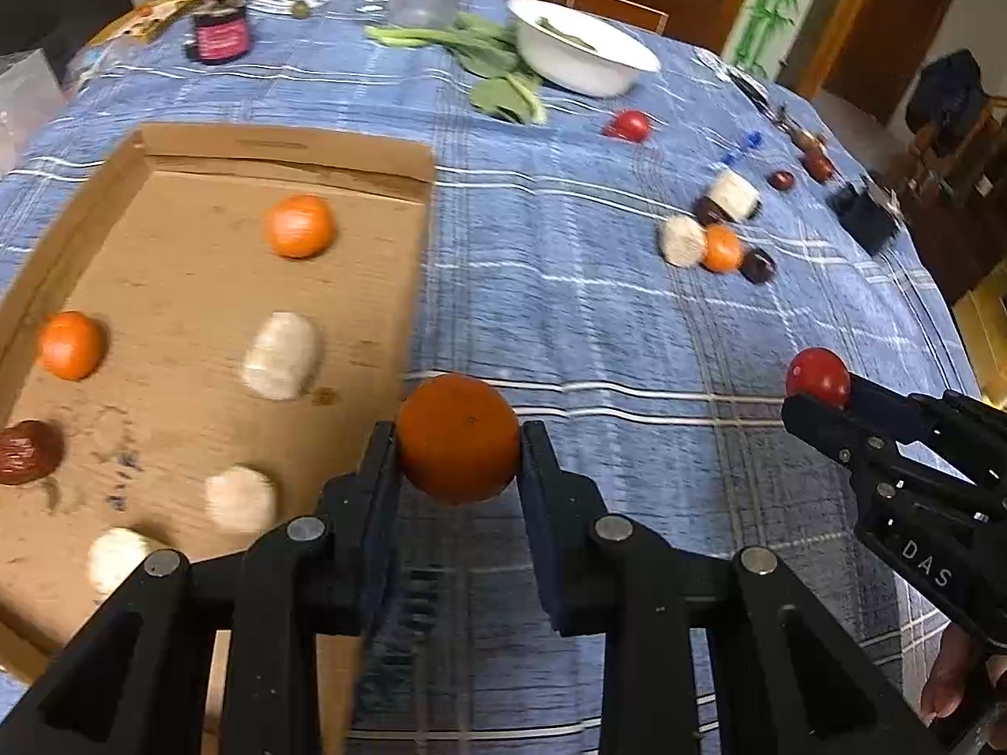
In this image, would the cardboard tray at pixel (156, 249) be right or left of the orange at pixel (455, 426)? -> left
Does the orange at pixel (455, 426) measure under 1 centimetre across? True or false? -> false
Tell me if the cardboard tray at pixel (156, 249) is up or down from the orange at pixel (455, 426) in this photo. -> up
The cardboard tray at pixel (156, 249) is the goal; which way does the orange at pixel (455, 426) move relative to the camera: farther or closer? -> farther
